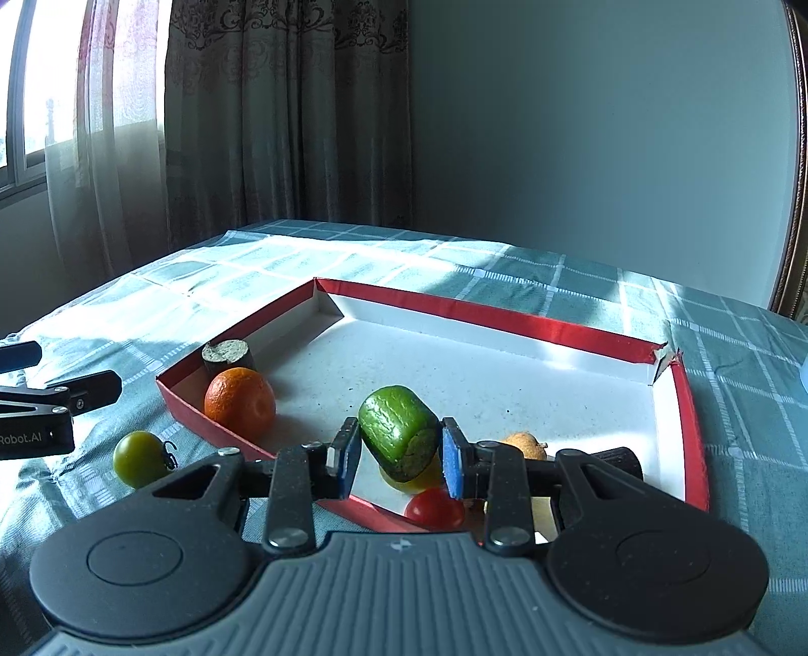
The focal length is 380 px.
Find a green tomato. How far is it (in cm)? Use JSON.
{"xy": [139, 458], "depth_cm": 16.2}
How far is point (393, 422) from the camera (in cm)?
13.2
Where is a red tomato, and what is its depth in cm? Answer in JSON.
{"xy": [430, 508], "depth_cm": 14.8}
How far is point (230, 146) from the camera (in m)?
0.821
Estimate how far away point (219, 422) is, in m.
0.188
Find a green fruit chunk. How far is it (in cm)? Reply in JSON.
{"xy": [402, 431], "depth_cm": 12.9}
